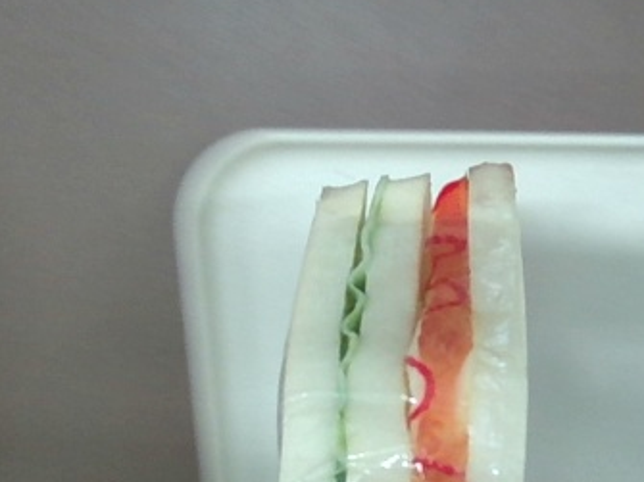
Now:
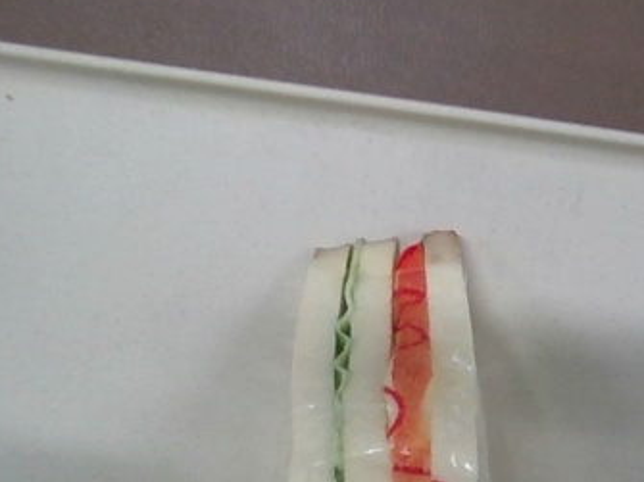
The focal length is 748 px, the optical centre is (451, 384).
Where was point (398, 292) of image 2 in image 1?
moved
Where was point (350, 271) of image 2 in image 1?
moved
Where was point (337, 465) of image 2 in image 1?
moved
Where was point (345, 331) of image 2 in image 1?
moved
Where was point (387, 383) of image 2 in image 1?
moved
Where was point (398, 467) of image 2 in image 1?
moved
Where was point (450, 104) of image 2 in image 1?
out of view
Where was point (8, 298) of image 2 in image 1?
hidden
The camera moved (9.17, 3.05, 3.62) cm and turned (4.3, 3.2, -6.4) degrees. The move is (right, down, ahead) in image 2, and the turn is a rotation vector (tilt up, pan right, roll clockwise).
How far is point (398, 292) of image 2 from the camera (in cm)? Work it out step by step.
Match in image 1: it moved, so can't triangulate
Estimated depth ~ 20.4 cm
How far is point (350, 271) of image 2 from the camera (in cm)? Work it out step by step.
Match in image 1: it moved, so can't triangulate
Estimated depth ~ 21.3 cm
